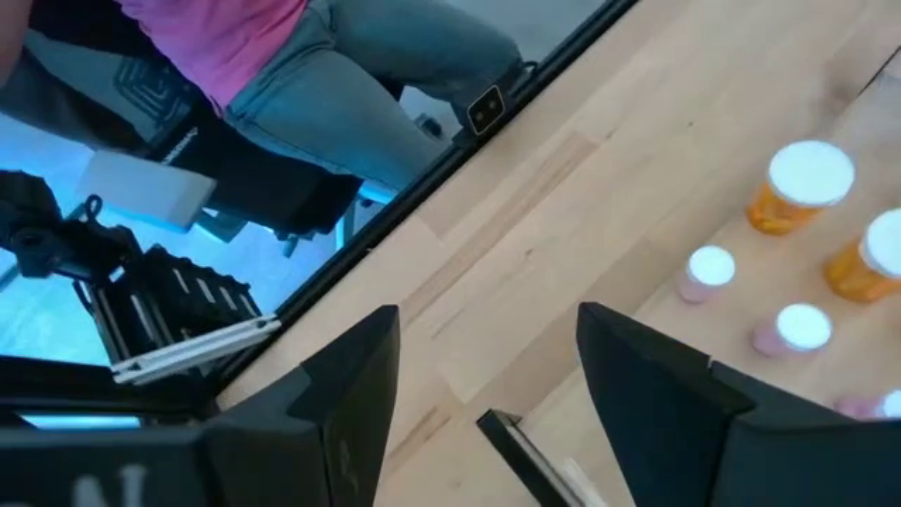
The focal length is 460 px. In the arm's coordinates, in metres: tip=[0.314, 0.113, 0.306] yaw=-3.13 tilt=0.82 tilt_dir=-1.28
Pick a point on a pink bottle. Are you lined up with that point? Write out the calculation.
Pink bottle: pixel (796, 333)
Spot straight below the gripper: (562, 415)
Offset right in the picture ≈ 0.141 m
Offset up in the picture ≈ 0.037 m
Picture right, in the arm's axes = (cos(yaw), sin(yaw)) = (cos(-3.13), sin(-3.13)) = (-1.000, -0.012)
Picture up, in the arm's axes = (-sin(yaw), cos(yaw)) = (0.012, -1.000)
Move = offset right × picture right + offset up × picture up = 0.141 × (-1.000, -0.012) + 0.037 × (0.012, -1.000) = (-0.141, -0.039) m
Goal = tip + move = (0.314, 0.113) + (-0.141, -0.039) = (0.173, 0.074) m
Length of the move = √((-0.141)² + (-0.039)²) = 0.146 m
Lined up (within 0.02 m)? 0.146 ≥ 0.02, so no
